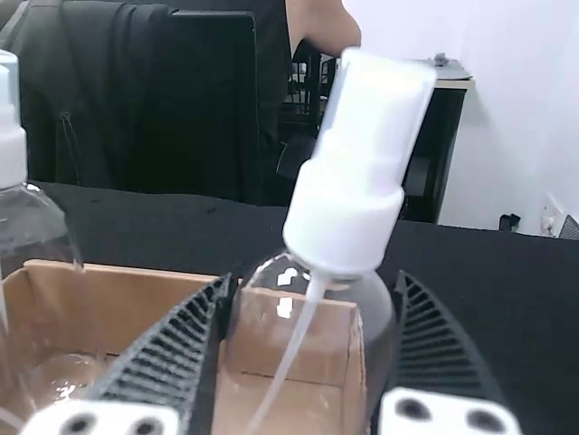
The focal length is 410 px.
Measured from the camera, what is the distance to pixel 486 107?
1.399 m

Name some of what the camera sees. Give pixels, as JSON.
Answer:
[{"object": "tilted bottle", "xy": [298, 335]}]

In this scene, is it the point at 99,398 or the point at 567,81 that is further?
the point at 567,81

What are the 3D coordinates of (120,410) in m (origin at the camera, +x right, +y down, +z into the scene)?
(-0.030, 0.036, 0.076)

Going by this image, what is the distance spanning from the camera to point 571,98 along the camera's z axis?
3.560 feet

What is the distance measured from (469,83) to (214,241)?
1325mm

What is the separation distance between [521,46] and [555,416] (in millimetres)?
1383

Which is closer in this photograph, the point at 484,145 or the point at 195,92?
the point at 195,92

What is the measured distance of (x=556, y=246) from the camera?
0.964 feet

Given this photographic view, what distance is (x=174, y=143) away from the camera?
0.641 meters

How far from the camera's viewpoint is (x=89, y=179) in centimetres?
62.6

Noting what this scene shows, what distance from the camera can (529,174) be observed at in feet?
4.308

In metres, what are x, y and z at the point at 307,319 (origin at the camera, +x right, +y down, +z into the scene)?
(0.006, 0.027, 0.106)

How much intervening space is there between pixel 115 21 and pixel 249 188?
313 millimetres

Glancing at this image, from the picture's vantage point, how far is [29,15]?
20.87 inches

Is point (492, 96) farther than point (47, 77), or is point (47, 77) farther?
point (492, 96)

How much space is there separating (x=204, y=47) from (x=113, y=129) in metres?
0.178

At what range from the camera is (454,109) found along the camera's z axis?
4.740 ft
